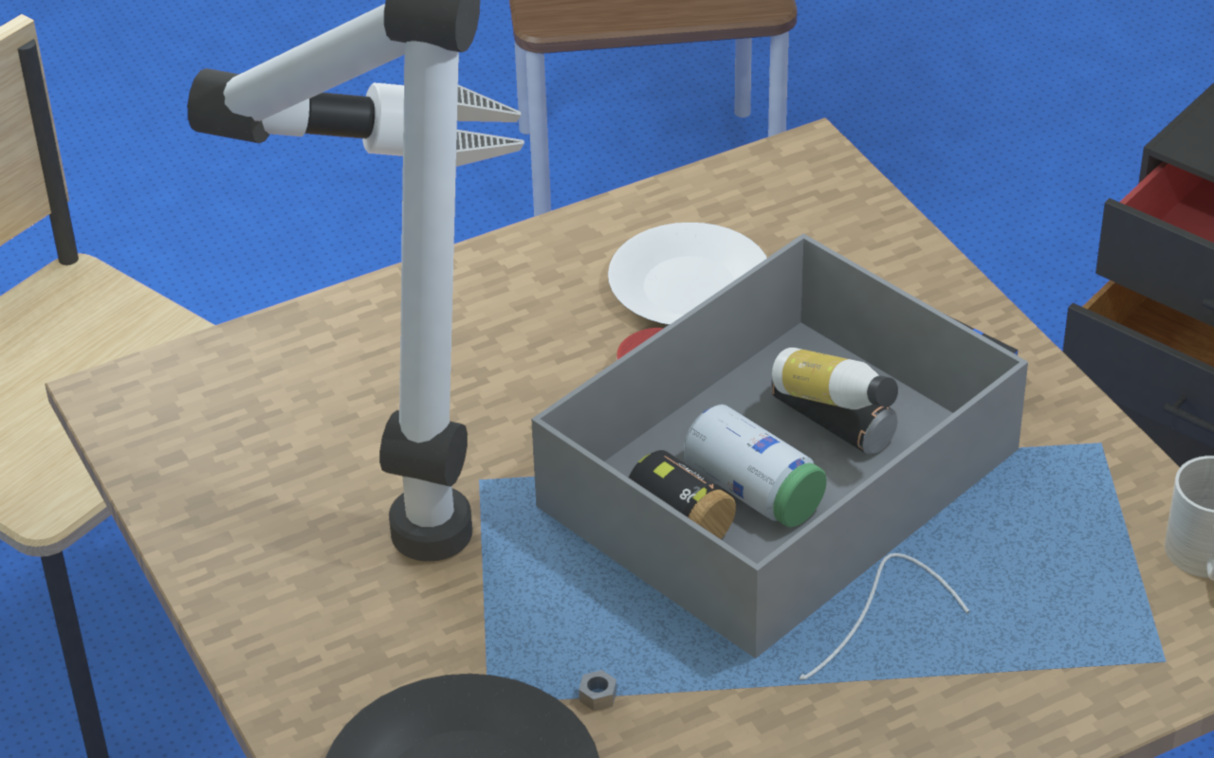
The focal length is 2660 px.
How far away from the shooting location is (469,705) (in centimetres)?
247.1

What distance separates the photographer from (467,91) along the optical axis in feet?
8.728

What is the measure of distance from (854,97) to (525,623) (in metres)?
2.319

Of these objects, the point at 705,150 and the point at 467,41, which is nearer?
the point at 467,41

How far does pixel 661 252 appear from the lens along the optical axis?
2970 millimetres

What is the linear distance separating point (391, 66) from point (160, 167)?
478 mm

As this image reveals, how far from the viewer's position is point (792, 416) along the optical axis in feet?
9.089

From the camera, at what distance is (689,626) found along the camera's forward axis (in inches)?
100.59

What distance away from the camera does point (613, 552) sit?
2.618 m

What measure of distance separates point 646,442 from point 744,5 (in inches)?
59.58

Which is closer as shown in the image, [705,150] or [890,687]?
[890,687]

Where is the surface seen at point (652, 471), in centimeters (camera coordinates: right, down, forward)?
(4.5, 9.1, 262.0)

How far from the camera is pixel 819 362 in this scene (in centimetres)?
266.3

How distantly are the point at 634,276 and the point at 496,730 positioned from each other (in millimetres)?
666

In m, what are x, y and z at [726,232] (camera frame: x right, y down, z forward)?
(0.134, -0.164, 2.975)

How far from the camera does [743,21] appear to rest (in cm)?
407.2

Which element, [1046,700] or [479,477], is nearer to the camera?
[1046,700]

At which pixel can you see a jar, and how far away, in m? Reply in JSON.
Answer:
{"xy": [686, 491], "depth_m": 2.597}
